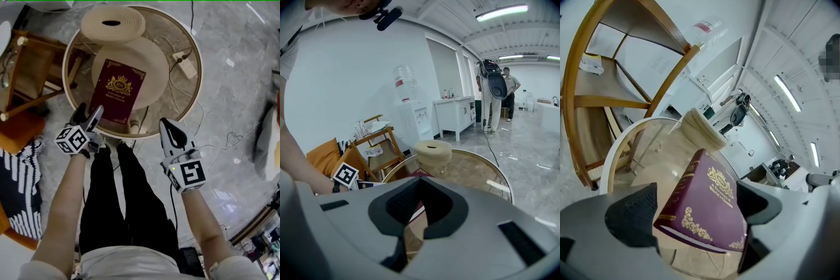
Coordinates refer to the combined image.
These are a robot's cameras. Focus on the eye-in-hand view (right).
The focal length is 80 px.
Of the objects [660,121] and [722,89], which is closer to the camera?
[660,121]

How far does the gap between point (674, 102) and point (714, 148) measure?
143.9 centimetres

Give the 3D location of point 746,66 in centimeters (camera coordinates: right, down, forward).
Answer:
(186.3, -292.0, 250.7)

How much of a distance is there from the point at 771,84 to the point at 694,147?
4084mm

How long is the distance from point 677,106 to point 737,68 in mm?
3399

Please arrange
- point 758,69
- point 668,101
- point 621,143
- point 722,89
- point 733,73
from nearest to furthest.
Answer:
point 621,143 → point 668,101 → point 758,69 → point 733,73 → point 722,89

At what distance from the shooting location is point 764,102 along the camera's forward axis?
3.665 m

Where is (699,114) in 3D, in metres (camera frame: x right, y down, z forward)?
(-0.003, -0.092, 0.295)

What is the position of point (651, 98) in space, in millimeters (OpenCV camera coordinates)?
(-416, -364, 631)

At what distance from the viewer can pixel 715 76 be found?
2528 millimetres

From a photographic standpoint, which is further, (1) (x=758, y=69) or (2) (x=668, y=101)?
(1) (x=758, y=69)

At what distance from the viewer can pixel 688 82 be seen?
131.1 cm

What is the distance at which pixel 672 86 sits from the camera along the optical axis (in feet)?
2.260

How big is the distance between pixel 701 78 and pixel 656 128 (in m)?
1.835

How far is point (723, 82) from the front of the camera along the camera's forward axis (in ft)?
10.753

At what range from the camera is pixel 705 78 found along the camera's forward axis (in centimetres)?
165.7

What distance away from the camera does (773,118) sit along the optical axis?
3.949 metres

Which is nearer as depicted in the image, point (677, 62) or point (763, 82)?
point (677, 62)

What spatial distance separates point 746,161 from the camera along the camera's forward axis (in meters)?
3.379

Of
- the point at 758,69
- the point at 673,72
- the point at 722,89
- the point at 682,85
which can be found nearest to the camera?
the point at 673,72

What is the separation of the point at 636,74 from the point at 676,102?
904mm

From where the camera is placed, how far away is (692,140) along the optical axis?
12.49 inches

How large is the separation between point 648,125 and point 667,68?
0.610 metres
